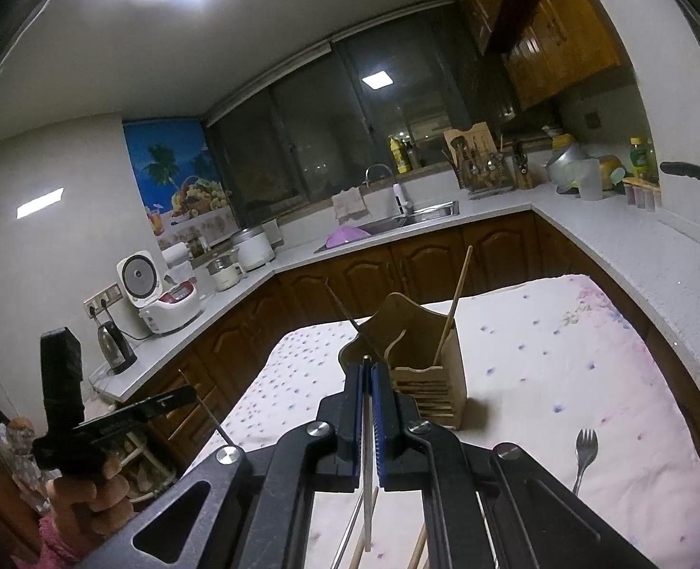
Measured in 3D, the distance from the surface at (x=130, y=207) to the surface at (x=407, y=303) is 1.80 m.
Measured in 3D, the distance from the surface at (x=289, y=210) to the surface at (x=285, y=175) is 0.29 m.
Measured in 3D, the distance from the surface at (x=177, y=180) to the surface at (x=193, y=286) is 1.15 m.
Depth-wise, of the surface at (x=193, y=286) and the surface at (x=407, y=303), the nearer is the surface at (x=407, y=303).
